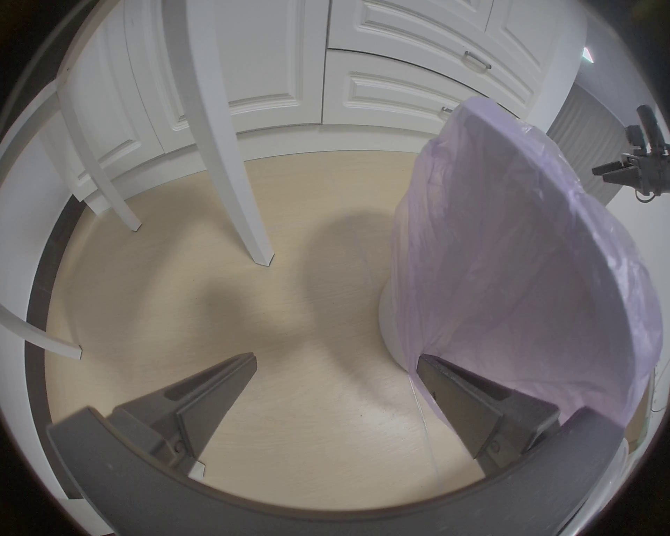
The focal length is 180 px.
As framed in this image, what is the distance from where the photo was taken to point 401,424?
0.596 ft

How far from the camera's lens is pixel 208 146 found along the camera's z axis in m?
0.105

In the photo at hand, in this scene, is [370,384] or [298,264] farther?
[298,264]

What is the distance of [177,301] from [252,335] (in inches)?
5.66

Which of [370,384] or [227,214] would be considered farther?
[227,214]

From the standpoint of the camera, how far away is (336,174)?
0.403m

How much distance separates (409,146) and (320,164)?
0.309m

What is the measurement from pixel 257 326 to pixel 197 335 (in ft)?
0.311

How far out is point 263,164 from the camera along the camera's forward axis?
407mm

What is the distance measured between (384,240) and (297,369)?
9.78 inches

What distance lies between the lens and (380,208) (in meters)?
0.359

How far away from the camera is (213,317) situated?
8.88 inches

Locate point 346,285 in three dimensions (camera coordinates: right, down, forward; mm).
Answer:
(17, 24, 268)

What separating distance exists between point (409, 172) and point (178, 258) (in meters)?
0.577

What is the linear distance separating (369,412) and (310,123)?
0.572 m

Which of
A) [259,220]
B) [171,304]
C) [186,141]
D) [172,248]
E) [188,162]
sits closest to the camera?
[259,220]

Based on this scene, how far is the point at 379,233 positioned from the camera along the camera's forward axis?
1.061ft

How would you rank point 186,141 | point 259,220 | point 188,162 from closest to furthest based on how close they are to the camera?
point 259,220 < point 186,141 < point 188,162

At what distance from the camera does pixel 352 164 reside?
433 millimetres

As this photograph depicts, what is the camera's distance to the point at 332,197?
0.359m

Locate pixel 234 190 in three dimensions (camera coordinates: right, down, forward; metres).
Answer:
(-0.092, -0.073, 0.146)

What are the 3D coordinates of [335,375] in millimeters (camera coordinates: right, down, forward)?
(1, 134, 209)

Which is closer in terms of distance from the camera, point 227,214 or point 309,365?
point 309,365
